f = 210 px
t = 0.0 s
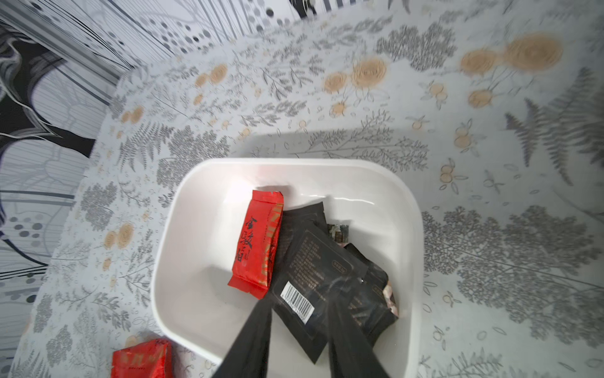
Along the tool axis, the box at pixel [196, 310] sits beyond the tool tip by 8.4 cm.
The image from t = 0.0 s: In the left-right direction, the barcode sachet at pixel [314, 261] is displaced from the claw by 1.3 cm right.
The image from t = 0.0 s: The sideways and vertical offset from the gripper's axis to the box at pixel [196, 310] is 11.1 cm left and 12.2 cm down.
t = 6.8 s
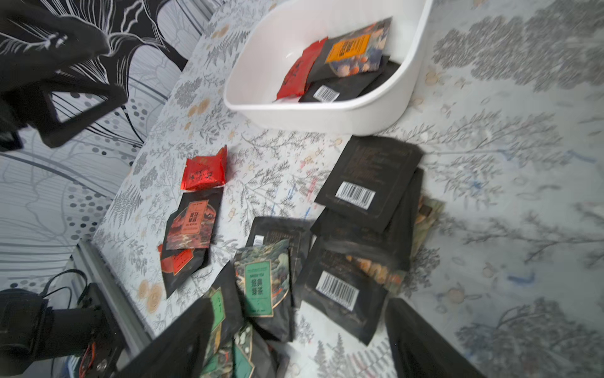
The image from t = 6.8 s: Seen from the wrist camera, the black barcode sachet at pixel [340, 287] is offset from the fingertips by 3.5 cm right.
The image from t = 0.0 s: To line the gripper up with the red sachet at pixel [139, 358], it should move 19.3 cm left and 19.7 cm down.
